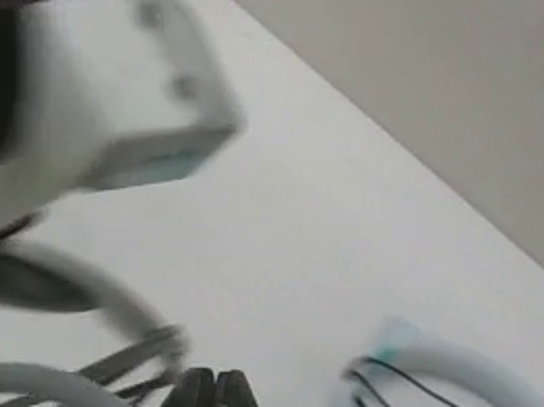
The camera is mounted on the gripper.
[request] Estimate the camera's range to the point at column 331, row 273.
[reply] Roughly 64.0cm from the viewpoint.
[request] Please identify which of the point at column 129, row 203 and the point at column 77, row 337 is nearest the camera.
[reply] That would be the point at column 77, row 337.
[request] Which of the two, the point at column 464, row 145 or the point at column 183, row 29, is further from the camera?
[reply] The point at column 464, row 145, I'd say.
